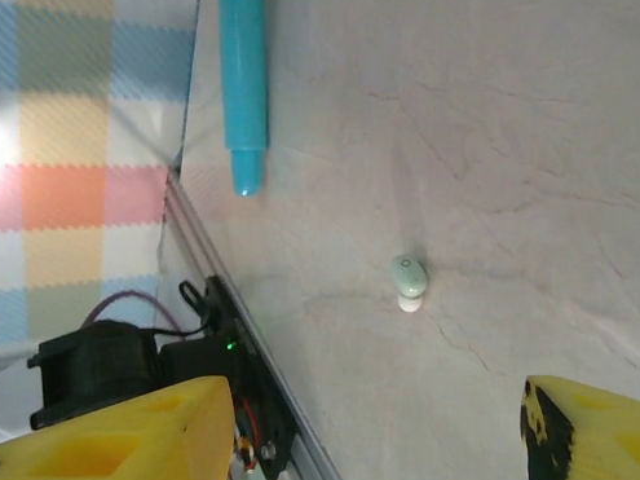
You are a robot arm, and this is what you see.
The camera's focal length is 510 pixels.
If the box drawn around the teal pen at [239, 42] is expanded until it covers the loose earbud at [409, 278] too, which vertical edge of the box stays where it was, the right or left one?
Left
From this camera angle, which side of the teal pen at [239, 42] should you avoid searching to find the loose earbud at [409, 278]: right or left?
Left
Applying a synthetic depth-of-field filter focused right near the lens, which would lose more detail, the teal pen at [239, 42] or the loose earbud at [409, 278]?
The teal pen
